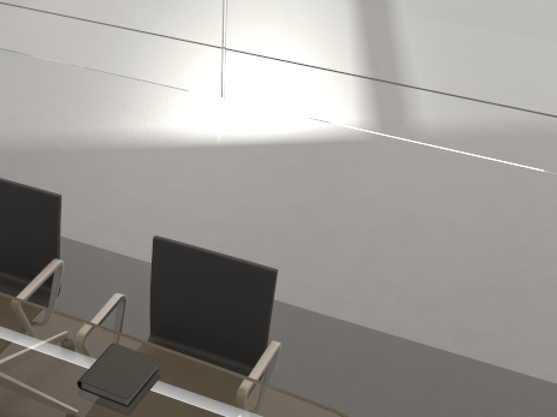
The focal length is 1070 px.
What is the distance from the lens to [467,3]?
5.09m

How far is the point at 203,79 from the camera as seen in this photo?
5.85 meters

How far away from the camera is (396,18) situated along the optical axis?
5257mm

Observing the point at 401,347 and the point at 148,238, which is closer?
the point at 401,347

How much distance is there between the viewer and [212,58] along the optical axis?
577 centimetres

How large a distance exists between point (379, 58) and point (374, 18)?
0.20 m

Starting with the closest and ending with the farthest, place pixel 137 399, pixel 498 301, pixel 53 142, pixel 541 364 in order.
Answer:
pixel 137 399 → pixel 541 364 → pixel 498 301 → pixel 53 142

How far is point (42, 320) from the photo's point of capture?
10.2 feet

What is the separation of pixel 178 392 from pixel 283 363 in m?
1.24

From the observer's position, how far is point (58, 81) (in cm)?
598

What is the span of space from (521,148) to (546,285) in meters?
0.97

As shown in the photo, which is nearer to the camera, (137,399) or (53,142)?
(137,399)

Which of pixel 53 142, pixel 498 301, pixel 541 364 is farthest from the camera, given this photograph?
pixel 53 142

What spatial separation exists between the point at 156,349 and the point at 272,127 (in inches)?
108

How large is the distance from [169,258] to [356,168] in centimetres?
211

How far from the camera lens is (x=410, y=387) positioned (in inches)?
158

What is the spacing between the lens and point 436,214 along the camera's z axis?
5011 millimetres

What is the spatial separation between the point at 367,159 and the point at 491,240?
2.74 feet

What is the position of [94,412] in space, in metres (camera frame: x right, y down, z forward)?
(-0.49, 0.55, 2.80)

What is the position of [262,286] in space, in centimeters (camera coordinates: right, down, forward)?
(-5, 24, 327)

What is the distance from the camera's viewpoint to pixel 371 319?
435 cm

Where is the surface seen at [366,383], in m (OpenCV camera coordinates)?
(0.33, 0.66, 4.02)

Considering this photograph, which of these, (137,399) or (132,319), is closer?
(137,399)
